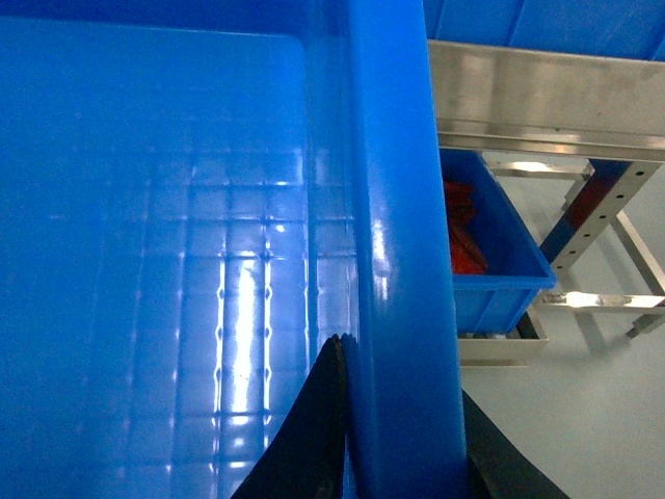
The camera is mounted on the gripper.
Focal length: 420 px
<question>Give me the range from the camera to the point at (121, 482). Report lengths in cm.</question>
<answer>18.8</answer>
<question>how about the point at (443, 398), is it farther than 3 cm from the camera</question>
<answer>Yes.</answer>
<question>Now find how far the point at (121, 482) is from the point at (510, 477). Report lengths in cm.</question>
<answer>19.2</answer>
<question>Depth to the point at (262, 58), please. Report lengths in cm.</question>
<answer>25.9</answer>
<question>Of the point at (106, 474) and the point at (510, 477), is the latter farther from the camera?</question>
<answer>No.</answer>
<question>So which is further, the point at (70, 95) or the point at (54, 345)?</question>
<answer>point at (70, 95)</answer>
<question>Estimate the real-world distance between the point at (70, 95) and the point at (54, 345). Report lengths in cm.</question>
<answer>14.4</answer>
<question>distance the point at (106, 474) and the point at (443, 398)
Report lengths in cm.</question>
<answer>18.9</answer>
